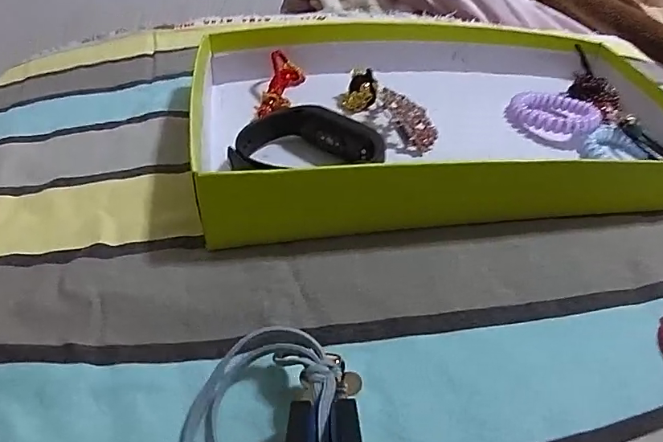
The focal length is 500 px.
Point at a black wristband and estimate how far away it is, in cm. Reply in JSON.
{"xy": [342, 138], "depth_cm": 20.4}
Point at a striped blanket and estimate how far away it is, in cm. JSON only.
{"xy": [30, 334], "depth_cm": 15.1}
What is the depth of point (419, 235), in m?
0.187
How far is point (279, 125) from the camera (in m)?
0.218
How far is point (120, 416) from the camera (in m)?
0.134
